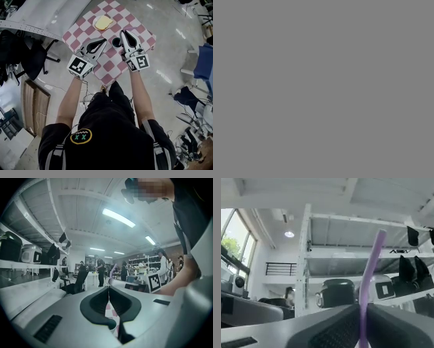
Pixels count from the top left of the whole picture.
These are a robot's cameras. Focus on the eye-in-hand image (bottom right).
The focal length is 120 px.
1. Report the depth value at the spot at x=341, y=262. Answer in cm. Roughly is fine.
109 centimeters
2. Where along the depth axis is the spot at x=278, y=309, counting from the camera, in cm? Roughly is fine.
13 centimeters
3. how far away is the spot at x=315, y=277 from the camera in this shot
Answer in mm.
1517 millimeters
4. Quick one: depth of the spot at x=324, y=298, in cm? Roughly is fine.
100 centimeters
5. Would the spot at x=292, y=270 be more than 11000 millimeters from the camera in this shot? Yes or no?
no
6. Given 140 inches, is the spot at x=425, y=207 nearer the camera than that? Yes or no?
yes
